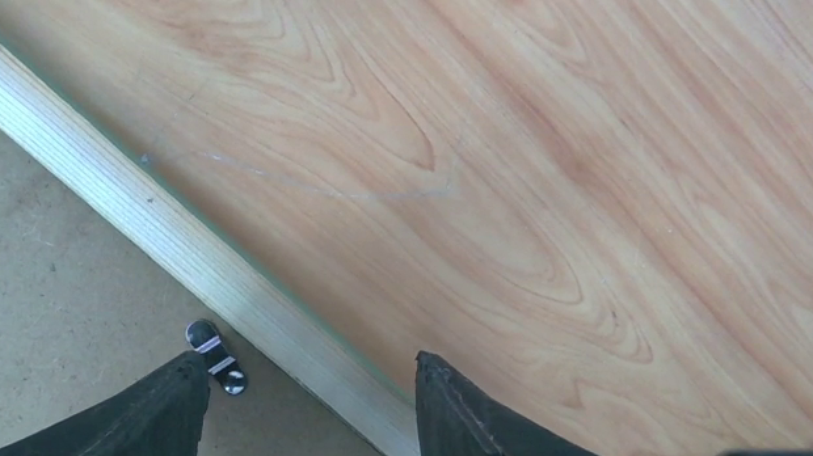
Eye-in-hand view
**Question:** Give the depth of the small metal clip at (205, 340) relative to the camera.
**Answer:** 0.154 metres

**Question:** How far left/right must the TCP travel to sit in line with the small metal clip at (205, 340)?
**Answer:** 0.028 metres to the left

